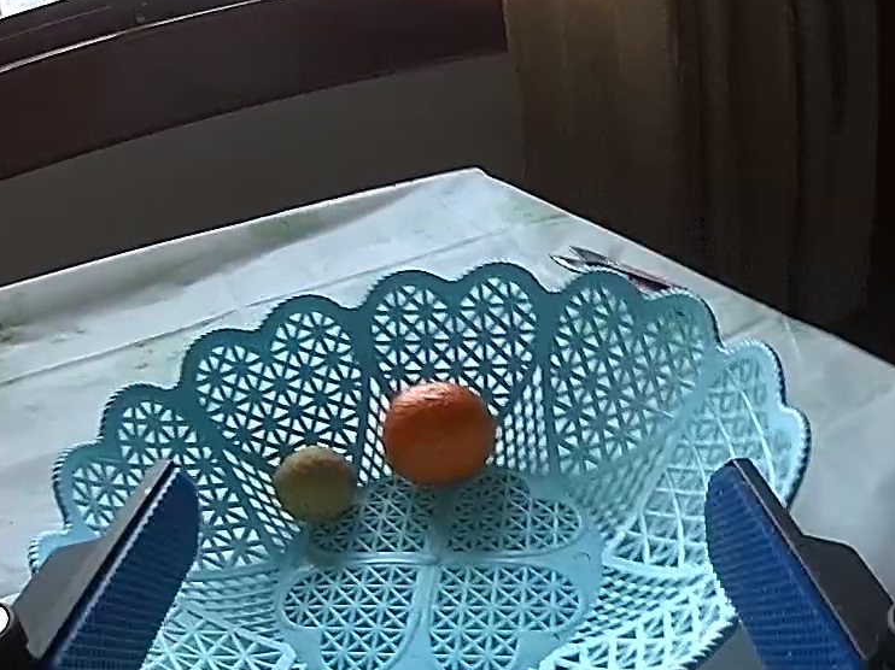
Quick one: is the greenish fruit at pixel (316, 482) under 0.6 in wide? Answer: No.
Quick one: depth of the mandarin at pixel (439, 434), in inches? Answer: 9.6 in.
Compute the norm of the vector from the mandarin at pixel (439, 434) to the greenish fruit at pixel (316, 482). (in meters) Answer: 0.044 m.
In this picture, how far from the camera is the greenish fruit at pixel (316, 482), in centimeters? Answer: 23.9 cm.
